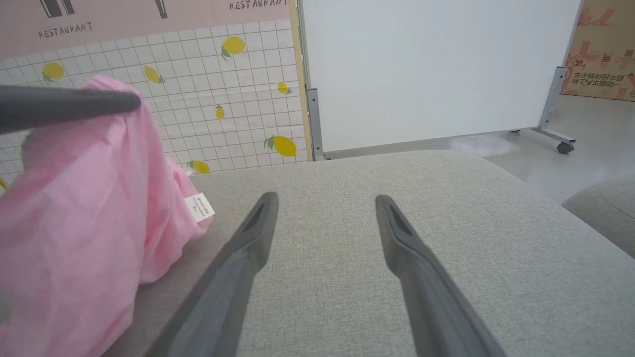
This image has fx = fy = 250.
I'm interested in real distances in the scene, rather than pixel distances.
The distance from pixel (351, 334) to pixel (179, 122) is 35.5 inches.
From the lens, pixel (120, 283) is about 5.9 inches away.
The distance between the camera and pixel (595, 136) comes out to 44.8 inches.
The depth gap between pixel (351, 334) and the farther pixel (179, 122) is 26.6 inches.
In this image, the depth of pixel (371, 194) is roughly 12.8 inches.
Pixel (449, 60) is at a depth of 38.9 inches.
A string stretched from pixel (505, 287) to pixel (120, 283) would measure 11.2 inches.
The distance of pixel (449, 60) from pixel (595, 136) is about 34.6 inches.
